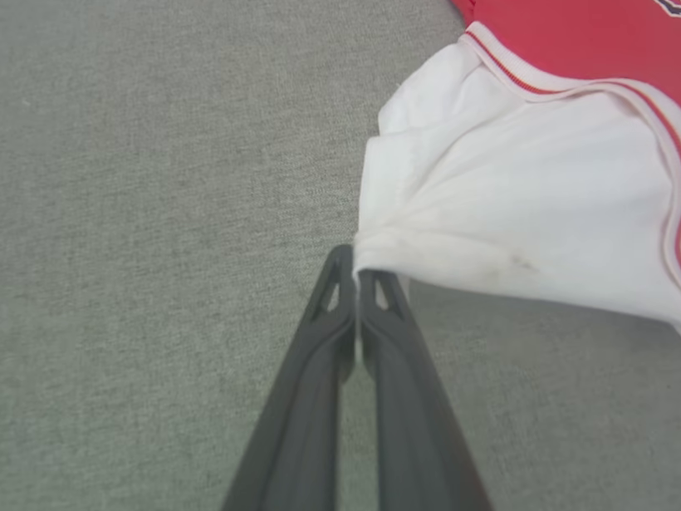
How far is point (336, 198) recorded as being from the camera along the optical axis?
6.57 inches

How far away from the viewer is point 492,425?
136mm

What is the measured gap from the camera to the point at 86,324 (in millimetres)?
162

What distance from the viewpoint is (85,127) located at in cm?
20.1

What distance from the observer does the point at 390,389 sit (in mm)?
69

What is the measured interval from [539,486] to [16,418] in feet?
0.594

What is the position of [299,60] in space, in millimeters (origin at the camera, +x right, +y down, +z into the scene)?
(-20, -98, 200)

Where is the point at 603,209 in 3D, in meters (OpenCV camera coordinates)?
(0.084, -0.014, 0.122)

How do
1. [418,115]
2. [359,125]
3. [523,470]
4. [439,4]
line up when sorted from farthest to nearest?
[439,4], [359,125], [418,115], [523,470]

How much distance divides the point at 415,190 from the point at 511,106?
5.7 centimetres

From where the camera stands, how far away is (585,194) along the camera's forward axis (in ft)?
0.401

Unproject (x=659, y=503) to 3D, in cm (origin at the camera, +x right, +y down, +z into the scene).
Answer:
(10.4, 8.1, 12.5)

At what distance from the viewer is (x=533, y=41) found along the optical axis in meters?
0.175

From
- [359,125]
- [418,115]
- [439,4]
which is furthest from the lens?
[439,4]

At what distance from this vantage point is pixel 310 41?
0.205 m

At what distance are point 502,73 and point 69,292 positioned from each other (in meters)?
0.197

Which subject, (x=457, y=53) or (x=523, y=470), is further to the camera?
(x=457, y=53)

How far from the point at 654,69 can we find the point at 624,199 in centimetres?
8.2

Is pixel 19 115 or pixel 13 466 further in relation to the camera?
pixel 19 115

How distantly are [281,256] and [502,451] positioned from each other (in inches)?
4.07

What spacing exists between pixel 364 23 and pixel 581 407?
201 mm

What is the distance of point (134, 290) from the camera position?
16.4cm

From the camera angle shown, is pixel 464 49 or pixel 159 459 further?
pixel 464 49
